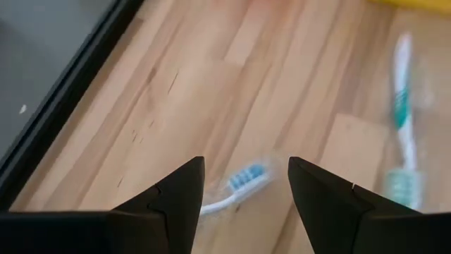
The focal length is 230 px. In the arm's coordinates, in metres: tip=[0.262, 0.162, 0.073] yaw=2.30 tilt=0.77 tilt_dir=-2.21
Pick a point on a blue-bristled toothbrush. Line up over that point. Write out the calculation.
Blue-bristled toothbrush: at (242, 185)
Going straight down, the gripper lands at: (260, 191)
Gap right in the image ≈ -0.014 m
Gap up in the image ≈ 0.006 m
Image right, in the arm's axes = (cos(yaw), sin(yaw)) = (cos(2.30), sin(2.30)) = (-0.666, 0.746)
Image up, in the arm's axes = (-sin(yaw), cos(yaw)) = (-0.746, -0.666)
Move = gap right · image right + gap up · image up = -0.014 · (-0.666, 0.746) + 0.006 · (-0.746, -0.666) = (0.005, -0.014) m
Target = tip + move = (0.262, 0.162) + (0.005, -0.014) = (0.267, 0.148) m
Length of the move = √(0.005² + (-0.014)²) = 0.015 m
Lined up to begin with (within 0.02 m)? 0.015 < 0.02, so yes
